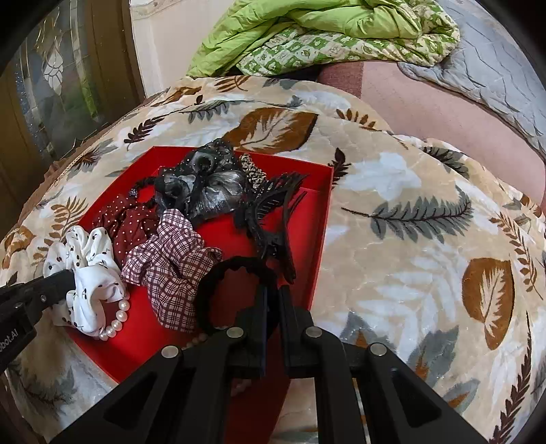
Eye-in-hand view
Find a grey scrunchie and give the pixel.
(204, 180)
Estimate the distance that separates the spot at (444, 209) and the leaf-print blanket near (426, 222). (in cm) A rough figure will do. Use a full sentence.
In the real scene, the spot at (444, 209) and the leaf-print blanket near (426, 222) are separated by 5 centimetres, point to point.
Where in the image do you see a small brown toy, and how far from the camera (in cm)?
I can't answer that: there isn't a small brown toy in the photo.
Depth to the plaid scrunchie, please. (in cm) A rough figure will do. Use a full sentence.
In this image, the depth of the plaid scrunchie is roughly 14 centimetres.
